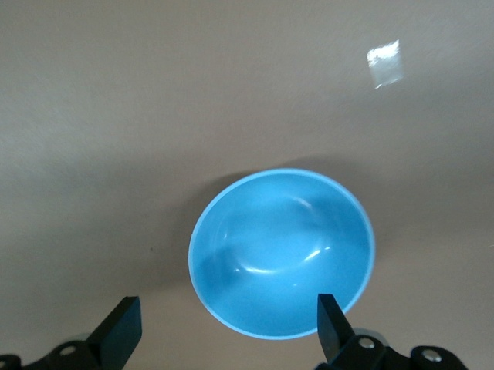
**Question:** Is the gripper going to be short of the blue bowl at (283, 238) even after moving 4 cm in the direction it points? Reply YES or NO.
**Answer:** YES

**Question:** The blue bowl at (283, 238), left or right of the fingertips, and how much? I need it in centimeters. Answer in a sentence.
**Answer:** Taken left-right from the claw, the blue bowl at (283, 238) is located 4.0 cm right.

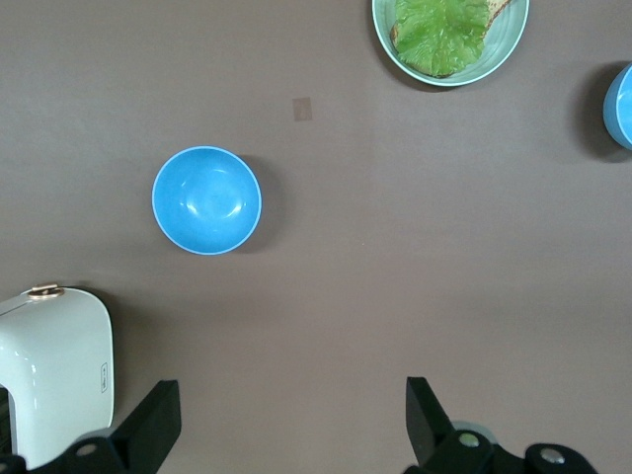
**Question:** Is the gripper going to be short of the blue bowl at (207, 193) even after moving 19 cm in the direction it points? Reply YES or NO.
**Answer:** YES

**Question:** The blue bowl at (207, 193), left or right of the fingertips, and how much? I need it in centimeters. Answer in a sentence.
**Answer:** Taken left-right from the claw, the blue bowl at (207, 193) is located 14.1 cm left.

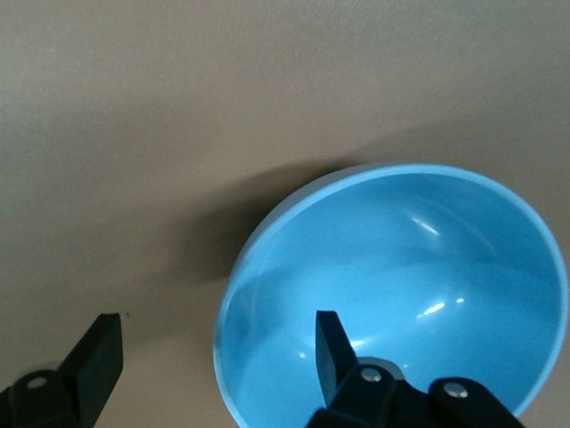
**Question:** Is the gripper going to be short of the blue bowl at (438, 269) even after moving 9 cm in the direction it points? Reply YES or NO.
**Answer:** NO

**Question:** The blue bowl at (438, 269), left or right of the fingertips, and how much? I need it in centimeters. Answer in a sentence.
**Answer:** Taken left-right from the claw, the blue bowl at (438, 269) is located 10.2 cm right.

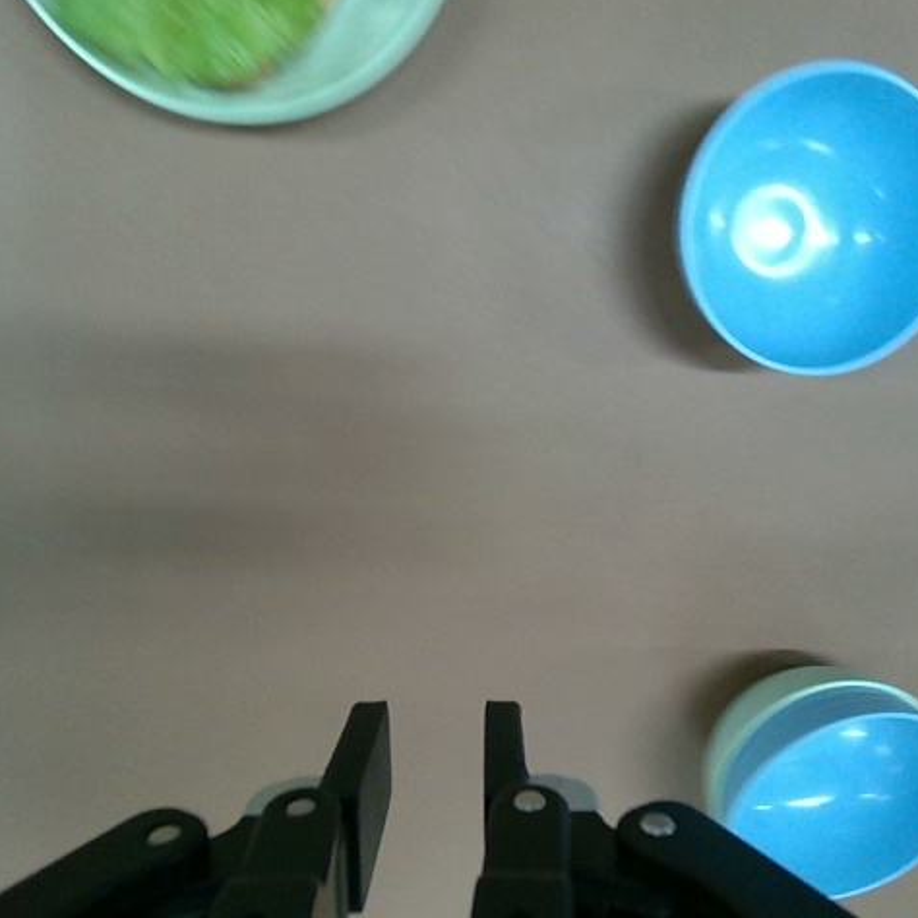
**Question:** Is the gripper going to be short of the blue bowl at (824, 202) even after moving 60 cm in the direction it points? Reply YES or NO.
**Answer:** NO

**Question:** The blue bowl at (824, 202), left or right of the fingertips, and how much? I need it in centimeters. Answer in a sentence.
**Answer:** Taken left-right from the claw, the blue bowl at (824, 202) is located 17.9 cm right.

